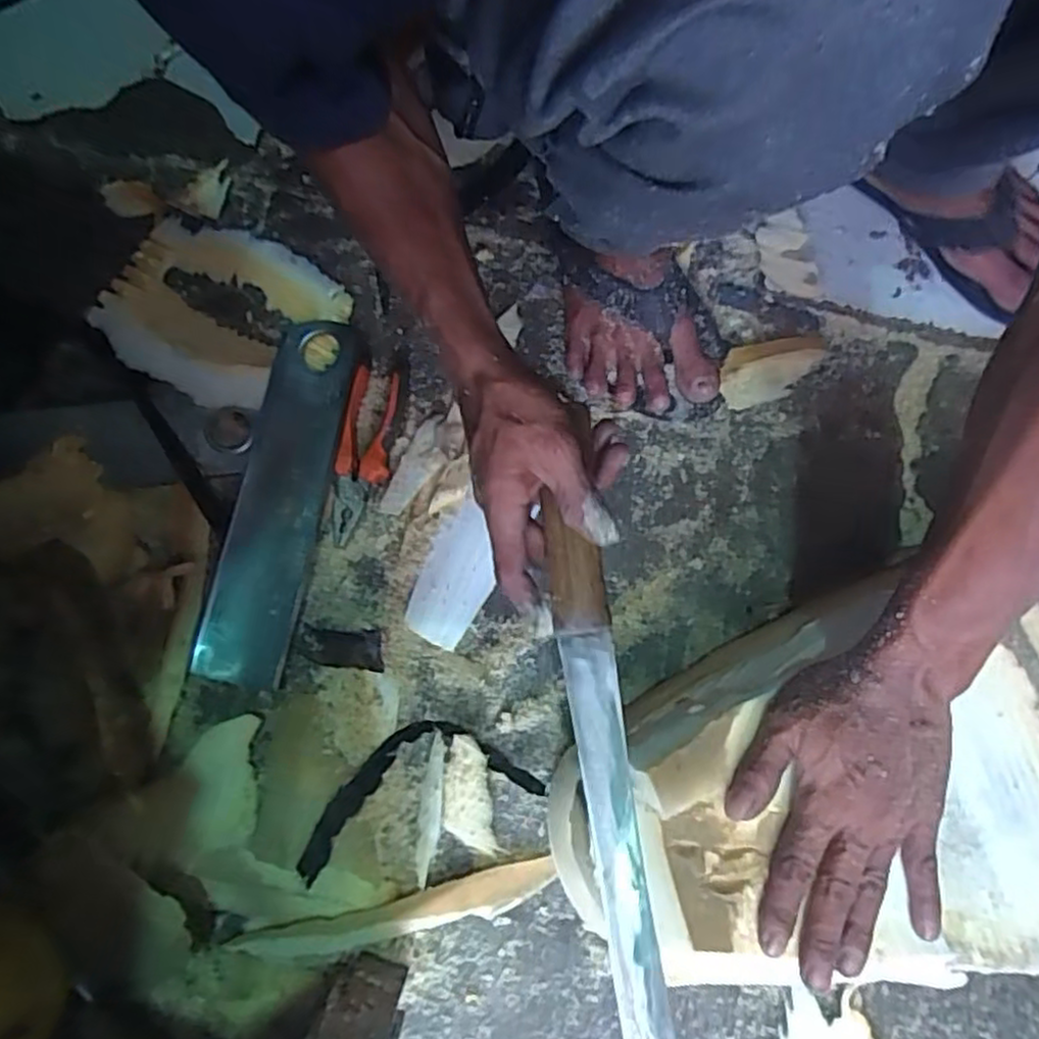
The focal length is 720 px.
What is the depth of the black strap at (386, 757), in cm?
54.6
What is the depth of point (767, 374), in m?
0.613
